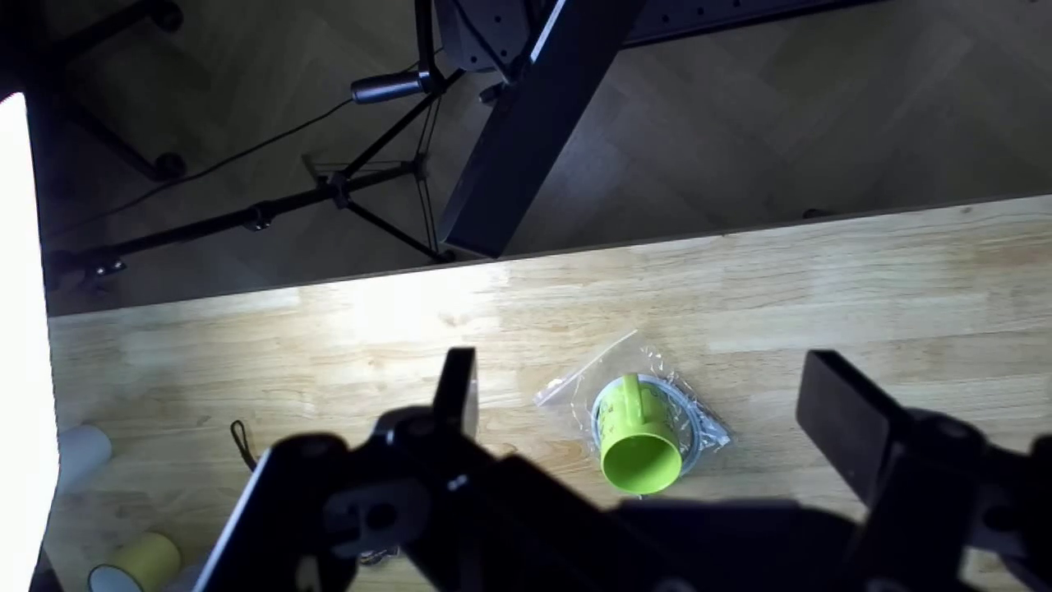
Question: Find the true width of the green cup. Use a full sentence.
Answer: To grasp the green cup, the gripper must open about 7.7 centimetres.

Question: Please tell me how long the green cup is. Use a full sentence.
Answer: In the real world, the longest dimension of the green cup is about 13.1 centimetres.

